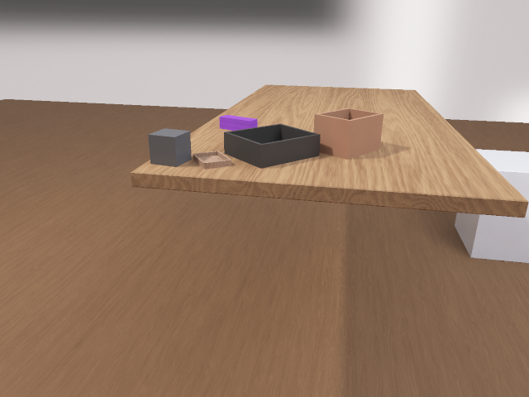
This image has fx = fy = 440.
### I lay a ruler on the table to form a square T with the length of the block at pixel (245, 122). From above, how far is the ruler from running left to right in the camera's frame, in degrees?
57°

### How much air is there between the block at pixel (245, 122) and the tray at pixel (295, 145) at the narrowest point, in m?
0.121 m

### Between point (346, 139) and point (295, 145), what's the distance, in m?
0.106 m

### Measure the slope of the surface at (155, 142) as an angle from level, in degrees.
90°

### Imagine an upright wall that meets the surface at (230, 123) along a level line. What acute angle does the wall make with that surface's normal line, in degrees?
90°

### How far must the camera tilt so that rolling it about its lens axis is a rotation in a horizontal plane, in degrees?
69°

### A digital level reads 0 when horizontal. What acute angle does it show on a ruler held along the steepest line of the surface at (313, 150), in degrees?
90°

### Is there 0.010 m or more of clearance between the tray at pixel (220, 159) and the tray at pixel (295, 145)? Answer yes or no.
yes

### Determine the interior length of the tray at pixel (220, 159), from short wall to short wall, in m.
0.065 m

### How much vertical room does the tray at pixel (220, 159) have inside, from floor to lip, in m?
0.008 m

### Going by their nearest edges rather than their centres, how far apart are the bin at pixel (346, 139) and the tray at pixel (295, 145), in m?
0.018 m

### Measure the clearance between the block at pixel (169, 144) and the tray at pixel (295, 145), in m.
0.077 m

